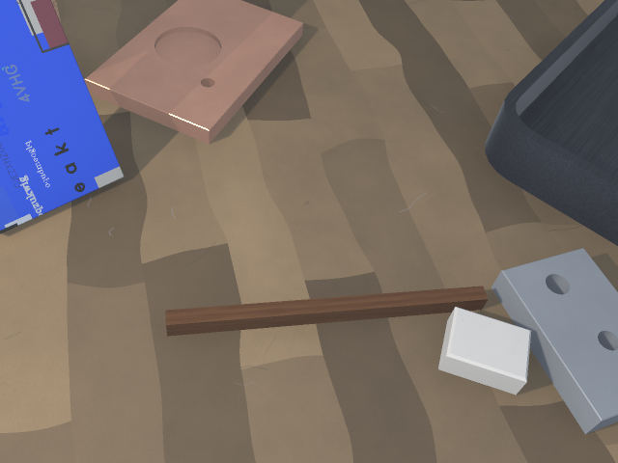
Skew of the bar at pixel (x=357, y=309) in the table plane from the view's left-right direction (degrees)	9
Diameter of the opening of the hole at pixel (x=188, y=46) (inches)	1.8
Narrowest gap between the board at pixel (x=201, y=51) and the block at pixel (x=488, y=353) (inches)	7.0
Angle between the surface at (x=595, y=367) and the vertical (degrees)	90
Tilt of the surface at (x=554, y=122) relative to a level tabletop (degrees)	0
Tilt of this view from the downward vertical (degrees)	39
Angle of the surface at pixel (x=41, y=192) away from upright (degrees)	32
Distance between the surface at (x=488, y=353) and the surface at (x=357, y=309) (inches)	2.6
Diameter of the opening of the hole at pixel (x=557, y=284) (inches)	0.5
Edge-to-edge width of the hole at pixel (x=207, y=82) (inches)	0.4
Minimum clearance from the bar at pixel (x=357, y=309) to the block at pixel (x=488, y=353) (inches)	0.2
